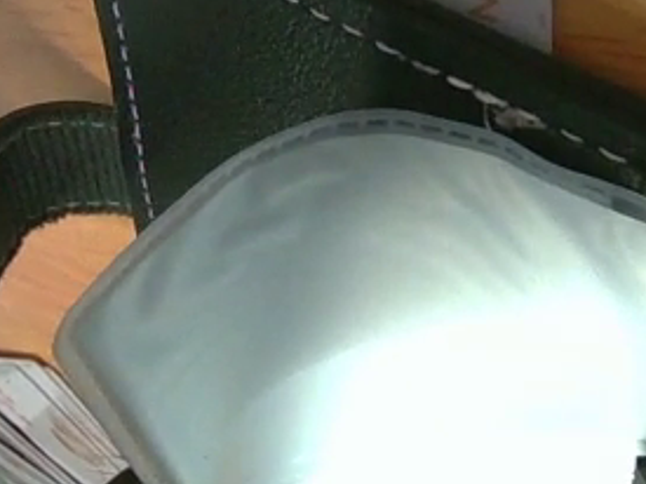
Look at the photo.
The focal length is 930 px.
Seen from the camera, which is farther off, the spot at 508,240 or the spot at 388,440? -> The spot at 388,440.
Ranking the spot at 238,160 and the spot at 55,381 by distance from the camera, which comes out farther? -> The spot at 55,381.
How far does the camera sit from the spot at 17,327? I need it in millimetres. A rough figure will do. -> Approximately 227 millimeters.
